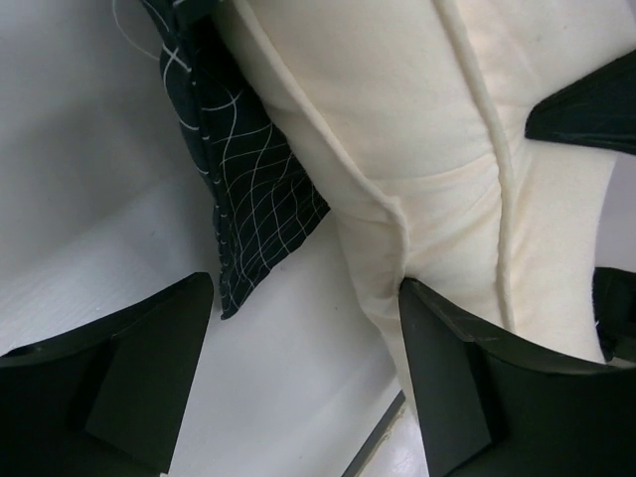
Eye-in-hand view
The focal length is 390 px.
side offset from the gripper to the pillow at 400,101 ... right: 0.03 meters
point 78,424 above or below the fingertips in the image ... below
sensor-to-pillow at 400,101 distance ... 0.11 meters
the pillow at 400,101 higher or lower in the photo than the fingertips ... higher
